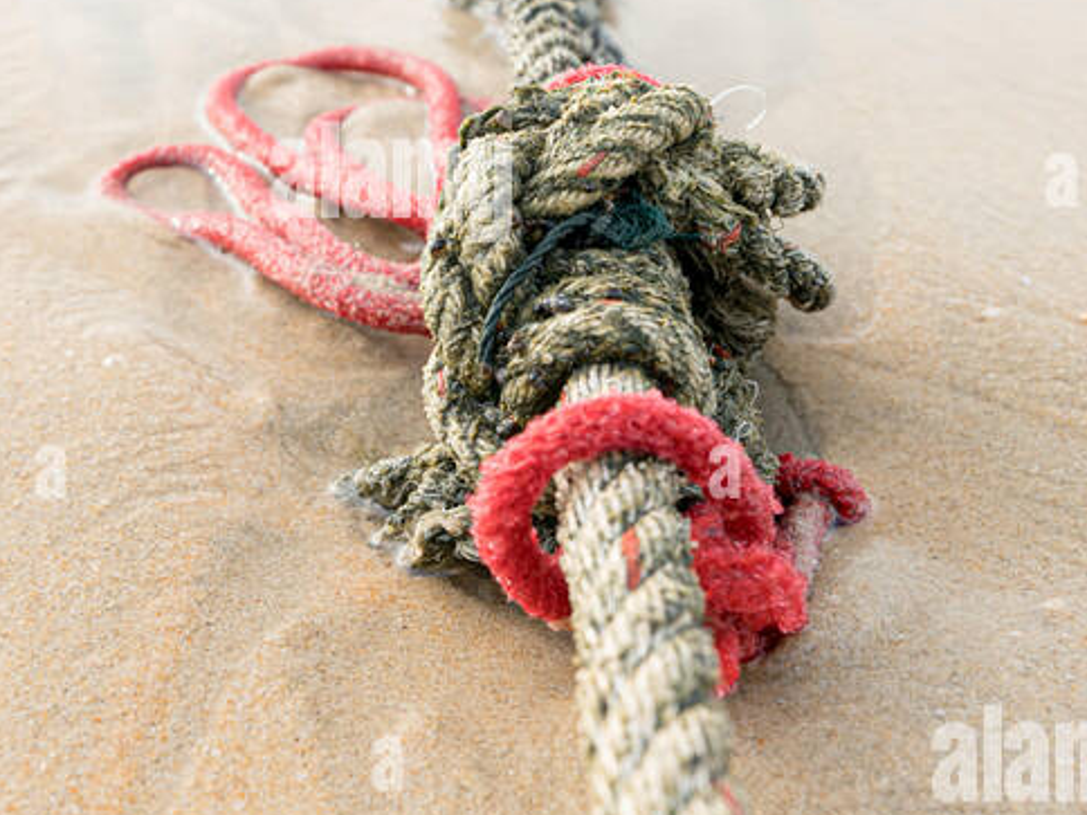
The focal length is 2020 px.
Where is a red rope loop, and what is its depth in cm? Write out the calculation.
Location: (715, 517)
Endpoints: (481, 477), (814, 551)
Size in the image = sqrt((814 - 481)^2 + (551 - 477)^2) = 341 px
Physical size: about 11.0 cm
Distance = focal length * physical size / size in the image = 2020 * 11.0 / 341 = 65.2 cm
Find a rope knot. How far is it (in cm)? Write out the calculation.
Location: (589, 279)
Endpoints: (378, 528), (722, 129)
Size in the image = sqrt((722 - 378)^2 + (528 - 129)^2) = 527 px
Physical size: about 19.0 cm
Distance = focal length * physical size / size in the image = 2020 * 19.0 / 527 = 72.8 cm
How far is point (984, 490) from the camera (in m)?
0.78
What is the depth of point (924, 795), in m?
0.64
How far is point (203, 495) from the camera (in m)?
0.78
